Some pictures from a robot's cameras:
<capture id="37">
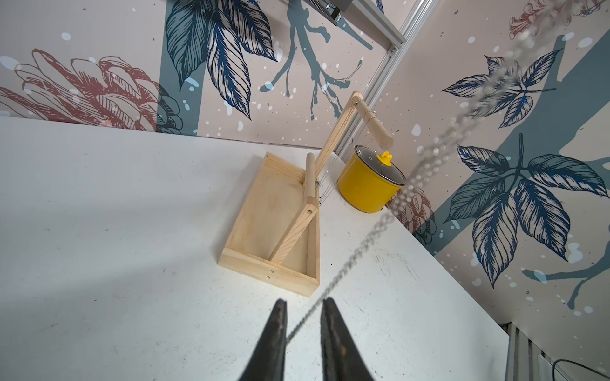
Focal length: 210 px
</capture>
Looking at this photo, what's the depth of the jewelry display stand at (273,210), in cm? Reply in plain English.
The camera sees the jewelry display stand at (273,210) at a depth of 45.0 cm.
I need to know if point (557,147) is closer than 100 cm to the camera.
yep
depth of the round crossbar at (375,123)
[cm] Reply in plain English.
The camera depth at the round crossbar at (375,123) is 30.2 cm.
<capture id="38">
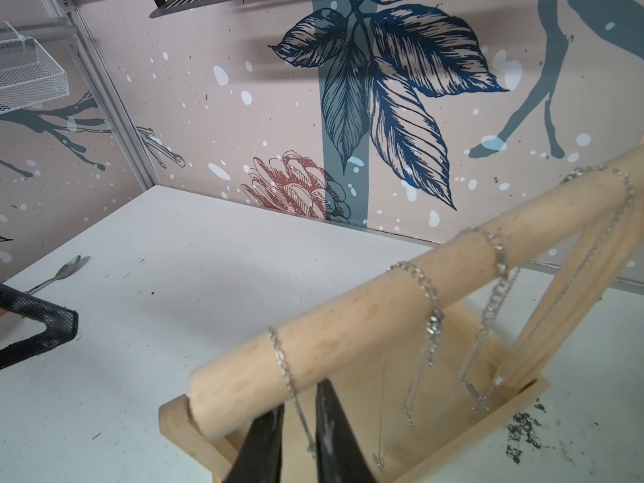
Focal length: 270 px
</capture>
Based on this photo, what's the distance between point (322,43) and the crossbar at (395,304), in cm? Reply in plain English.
The actual distance between point (322,43) and the crossbar at (395,304) is close to 42.5 cm.
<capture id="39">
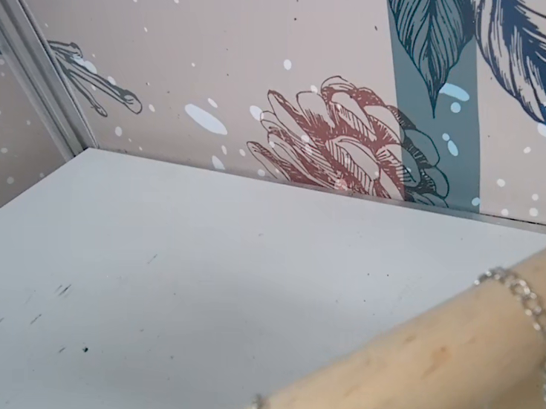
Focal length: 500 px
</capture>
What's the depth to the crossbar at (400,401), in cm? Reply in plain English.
From the viewpoint of this photo, the crossbar at (400,401) is 7.7 cm away.
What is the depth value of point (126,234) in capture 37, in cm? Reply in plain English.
The image puts point (126,234) in capture 37 at a depth of 28.4 cm.
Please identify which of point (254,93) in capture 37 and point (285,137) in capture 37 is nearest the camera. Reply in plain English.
Out of point (254,93) in capture 37 and point (285,137) in capture 37, closest to the camera is point (254,93) in capture 37.
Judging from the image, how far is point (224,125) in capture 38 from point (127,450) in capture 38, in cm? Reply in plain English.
From point (224,125) in capture 38 to point (127,450) in capture 38 it is 51.5 cm.
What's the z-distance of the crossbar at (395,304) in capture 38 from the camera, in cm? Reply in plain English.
In camera coordinates, the crossbar at (395,304) in capture 38 has a depth of 8.5 cm.
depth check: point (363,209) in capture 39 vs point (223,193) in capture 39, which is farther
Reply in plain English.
Depth comparison of point (363,209) in capture 39 and point (223,193) in capture 39: the farther is point (223,193) in capture 39.
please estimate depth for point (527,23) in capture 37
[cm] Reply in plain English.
From the lens, point (527,23) in capture 37 is about 49.8 cm away.
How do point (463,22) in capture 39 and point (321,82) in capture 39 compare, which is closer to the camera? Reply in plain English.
Depth-wise, of point (463,22) in capture 39 and point (321,82) in capture 39, the nearer is point (463,22) in capture 39.
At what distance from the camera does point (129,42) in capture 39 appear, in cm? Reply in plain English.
Point (129,42) in capture 39 lies at roughly 69.6 cm from the camera.
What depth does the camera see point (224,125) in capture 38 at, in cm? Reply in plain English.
Point (224,125) in capture 38 lies at roughly 55.0 cm from the camera.
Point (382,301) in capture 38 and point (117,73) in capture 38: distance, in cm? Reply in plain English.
Measured point to point, point (382,301) in capture 38 and point (117,73) in capture 38 are 79.5 cm apart.
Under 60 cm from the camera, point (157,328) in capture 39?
yep
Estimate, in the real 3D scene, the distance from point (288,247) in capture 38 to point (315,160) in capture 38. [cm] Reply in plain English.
In the real scene, point (288,247) in capture 38 and point (315,160) in capture 38 are separated by 16.2 cm, point to point.
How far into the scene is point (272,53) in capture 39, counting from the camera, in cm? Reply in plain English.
Along the camera's viewing axis, point (272,53) in capture 39 is 56.8 cm out.
